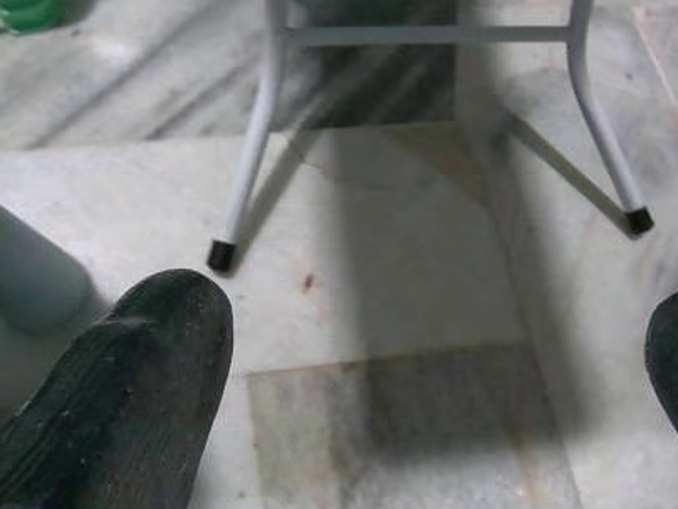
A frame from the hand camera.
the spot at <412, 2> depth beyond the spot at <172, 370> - 85.3 centimeters
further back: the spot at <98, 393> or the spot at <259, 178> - The spot at <259, 178>
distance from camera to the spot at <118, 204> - 78.3 centimeters
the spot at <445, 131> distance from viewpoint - 85.7 centimeters
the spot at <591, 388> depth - 73.2 centimeters
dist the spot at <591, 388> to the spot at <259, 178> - 44.9 centimeters
